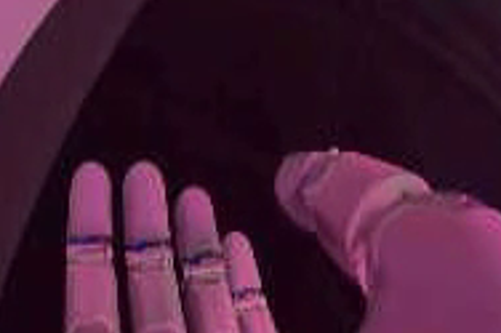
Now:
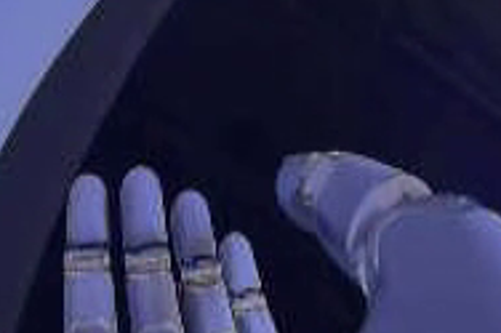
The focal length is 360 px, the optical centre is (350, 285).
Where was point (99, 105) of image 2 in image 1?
[88, 73]
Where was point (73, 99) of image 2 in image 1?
[60, 66]
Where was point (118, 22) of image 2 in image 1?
out of view
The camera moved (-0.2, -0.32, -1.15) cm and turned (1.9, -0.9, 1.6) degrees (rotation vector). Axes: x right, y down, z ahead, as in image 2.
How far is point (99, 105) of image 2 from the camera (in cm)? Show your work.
In image 1: (88, 73)
Lens distortion: too large to triangulate
Depth by eye ≈ 26.6 cm
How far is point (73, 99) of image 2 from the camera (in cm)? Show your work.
In image 1: (60, 66)
Lens distortion: too large to triangulate
Depth by eye ≈ 21.9 cm
